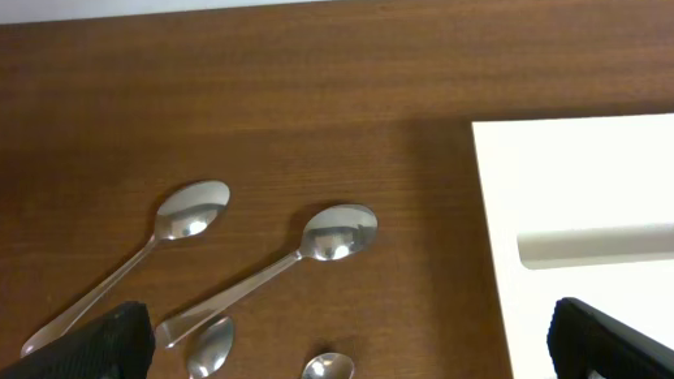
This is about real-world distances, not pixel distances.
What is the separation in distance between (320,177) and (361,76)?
0.363 feet

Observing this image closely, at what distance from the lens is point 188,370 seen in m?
0.311

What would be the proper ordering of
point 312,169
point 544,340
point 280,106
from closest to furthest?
point 544,340, point 312,169, point 280,106

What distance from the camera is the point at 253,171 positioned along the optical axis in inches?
14.46

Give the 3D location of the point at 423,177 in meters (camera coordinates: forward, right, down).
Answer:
(0.358, 0.074, -0.010)

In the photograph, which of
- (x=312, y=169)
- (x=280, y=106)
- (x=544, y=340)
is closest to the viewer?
(x=544, y=340)

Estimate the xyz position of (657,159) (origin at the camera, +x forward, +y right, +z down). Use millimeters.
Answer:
(341, 271, -25)

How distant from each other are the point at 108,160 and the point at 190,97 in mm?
91

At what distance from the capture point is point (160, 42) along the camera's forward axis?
1.391ft

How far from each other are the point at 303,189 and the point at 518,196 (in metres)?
0.180

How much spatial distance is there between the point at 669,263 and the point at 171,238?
369mm

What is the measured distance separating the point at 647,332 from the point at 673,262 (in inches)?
2.34

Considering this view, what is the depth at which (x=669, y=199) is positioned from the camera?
0.339m

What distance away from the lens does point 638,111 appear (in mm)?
373

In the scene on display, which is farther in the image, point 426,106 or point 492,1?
point 492,1

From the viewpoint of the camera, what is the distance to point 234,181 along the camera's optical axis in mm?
365

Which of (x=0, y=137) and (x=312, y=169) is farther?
(x=0, y=137)

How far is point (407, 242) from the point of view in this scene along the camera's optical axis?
0.339m

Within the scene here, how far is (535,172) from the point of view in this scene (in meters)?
0.342

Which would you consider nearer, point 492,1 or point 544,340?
point 544,340

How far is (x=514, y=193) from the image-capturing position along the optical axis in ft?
1.138

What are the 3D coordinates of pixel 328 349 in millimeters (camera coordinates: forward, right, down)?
(312, -6, 116)

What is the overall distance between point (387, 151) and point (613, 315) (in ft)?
0.707
